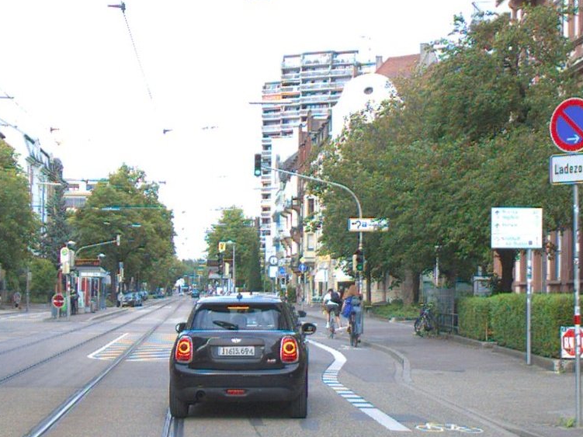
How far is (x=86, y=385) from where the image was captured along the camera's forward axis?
20510mm

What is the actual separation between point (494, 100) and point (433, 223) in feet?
12.1

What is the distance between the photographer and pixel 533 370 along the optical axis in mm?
23613

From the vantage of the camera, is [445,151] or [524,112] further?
[524,112]

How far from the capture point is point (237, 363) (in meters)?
14.8

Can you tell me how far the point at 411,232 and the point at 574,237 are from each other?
8680 millimetres

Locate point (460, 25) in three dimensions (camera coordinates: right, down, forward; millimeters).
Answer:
(4765, -5198, 36125)

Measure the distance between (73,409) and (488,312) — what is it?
17.1m

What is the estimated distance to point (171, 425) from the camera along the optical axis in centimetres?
1447

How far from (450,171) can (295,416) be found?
18736 millimetres

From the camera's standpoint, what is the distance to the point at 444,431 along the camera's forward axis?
14.4 m

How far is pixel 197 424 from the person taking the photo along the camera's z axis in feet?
47.3

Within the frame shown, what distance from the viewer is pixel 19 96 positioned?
4877cm

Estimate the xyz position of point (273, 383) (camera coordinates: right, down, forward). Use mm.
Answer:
(-210, 1863, 14744)

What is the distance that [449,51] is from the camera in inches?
1410

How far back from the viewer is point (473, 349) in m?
30.5

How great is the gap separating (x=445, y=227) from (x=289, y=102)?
16.9 meters

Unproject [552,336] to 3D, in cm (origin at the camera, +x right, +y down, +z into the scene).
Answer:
(487, 211, 2366)

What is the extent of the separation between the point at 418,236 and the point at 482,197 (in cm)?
374
